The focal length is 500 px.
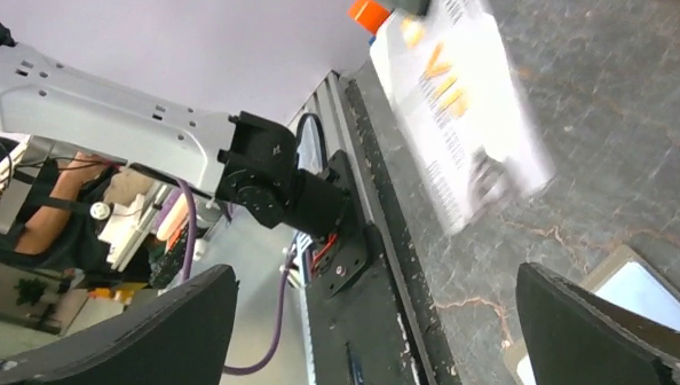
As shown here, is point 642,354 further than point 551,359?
No

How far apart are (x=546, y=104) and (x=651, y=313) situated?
0.193 metres

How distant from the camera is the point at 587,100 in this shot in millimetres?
347

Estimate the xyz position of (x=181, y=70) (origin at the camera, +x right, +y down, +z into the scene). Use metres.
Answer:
(-0.231, -0.179, 0.756)

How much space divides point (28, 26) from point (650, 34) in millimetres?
726

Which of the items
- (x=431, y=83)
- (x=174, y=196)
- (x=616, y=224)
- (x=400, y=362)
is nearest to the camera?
(x=431, y=83)

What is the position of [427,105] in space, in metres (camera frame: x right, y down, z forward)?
(0.033, -0.032, 0.186)

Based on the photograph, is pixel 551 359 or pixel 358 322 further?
pixel 358 322

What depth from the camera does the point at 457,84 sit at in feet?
0.569

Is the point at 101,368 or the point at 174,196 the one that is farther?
the point at 174,196

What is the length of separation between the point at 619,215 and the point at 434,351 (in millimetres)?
166

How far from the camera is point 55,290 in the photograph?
19.823ft

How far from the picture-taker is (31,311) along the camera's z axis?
5739 millimetres

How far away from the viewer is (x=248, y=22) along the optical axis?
0.727 meters

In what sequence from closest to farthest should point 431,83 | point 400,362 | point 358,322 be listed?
point 431,83
point 400,362
point 358,322

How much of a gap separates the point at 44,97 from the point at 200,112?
12.1cm

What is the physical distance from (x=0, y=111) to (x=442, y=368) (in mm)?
393

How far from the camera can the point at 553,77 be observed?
1.262 feet

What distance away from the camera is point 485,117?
6.57 inches

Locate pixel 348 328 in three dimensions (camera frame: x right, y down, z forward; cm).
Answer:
(0.9, 12.5, 45.2)

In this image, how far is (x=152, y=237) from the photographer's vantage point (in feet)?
4.624

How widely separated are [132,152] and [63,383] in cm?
40.2

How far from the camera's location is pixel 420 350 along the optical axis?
0.381 meters
